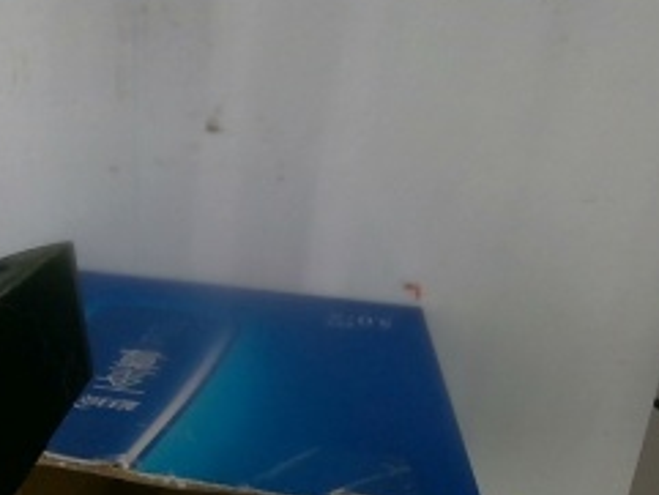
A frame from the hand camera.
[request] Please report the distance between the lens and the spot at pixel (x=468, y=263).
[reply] The depth is 0.313 meters.
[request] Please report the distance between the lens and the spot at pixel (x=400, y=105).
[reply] The depth is 0.291 meters.
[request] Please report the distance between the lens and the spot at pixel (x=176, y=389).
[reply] The depth is 0.212 meters.
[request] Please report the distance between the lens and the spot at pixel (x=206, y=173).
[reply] The depth is 0.303 meters.
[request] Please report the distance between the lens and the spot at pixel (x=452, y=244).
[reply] The depth is 0.311 meters.
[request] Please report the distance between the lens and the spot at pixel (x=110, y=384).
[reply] The depth is 0.209 meters.
